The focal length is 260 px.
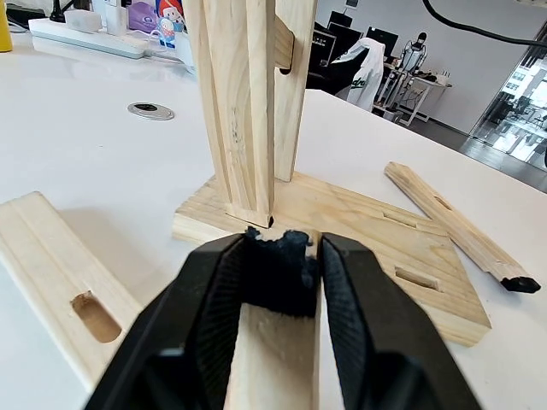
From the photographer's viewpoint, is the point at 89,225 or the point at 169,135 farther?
the point at 169,135

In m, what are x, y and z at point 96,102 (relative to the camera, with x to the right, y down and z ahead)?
(-0.244, -0.163, 0.346)

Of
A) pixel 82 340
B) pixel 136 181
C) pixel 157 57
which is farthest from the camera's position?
pixel 157 57

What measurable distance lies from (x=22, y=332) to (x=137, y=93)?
39.8 cm

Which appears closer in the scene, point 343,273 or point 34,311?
point 343,273

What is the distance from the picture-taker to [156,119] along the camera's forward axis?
1.144 feet

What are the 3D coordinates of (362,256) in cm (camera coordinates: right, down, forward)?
(2.4, 0.9, 7.5)

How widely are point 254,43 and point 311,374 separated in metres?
0.130

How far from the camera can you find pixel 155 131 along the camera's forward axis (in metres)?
0.323

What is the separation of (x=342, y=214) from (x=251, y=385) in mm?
176

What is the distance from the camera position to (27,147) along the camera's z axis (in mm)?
233

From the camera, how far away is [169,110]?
0.383m

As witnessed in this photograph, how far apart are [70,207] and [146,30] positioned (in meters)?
0.928

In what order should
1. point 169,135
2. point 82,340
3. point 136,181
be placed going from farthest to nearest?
point 169,135, point 136,181, point 82,340

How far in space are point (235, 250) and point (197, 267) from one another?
0.055ft

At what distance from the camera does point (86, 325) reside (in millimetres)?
123

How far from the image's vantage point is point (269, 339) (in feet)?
0.306

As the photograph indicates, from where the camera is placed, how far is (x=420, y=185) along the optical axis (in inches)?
14.22

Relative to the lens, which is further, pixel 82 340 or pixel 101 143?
pixel 101 143

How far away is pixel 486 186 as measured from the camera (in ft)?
1.660

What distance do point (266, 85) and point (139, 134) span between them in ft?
0.813

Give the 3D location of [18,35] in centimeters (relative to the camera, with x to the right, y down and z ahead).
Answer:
(-53.2, -38.5, 50.9)

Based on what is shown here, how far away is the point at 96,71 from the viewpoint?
447 mm
